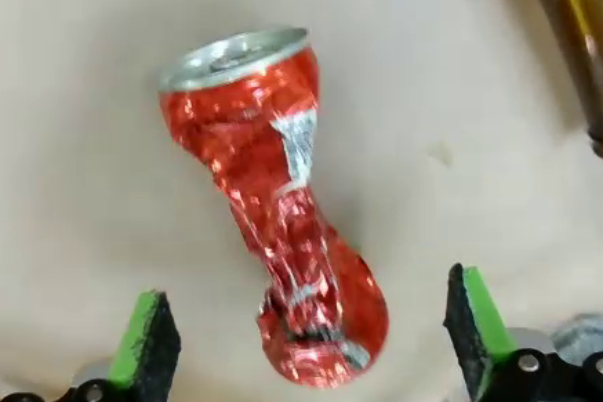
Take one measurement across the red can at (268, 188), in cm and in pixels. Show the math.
Actual size ≈ 12.9 cm
Opposite edges: (225, 38), (326, 388)
Size in pixels = √((326 − 225)² + (388 − 38)²) = 364 px
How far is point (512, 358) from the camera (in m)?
0.10
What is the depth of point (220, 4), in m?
0.17
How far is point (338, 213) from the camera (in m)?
0.20
